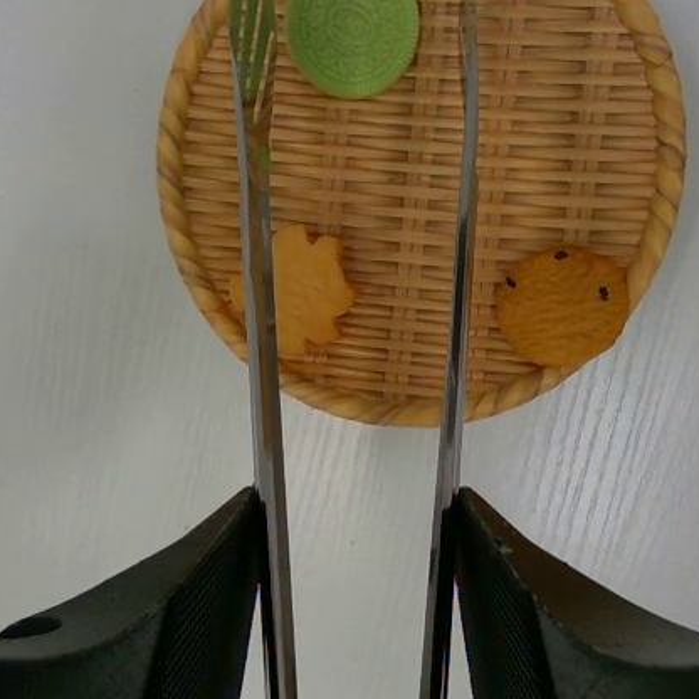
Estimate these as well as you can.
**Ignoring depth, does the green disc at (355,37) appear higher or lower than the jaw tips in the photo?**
The green disc at (355,37) is higher in the photo.

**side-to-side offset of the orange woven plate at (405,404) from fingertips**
Approximately 16 millimetres to the right.

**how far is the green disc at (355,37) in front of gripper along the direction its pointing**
About 154 millimetres.

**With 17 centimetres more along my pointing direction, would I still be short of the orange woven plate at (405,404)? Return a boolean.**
false

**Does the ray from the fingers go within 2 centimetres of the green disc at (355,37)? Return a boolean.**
false

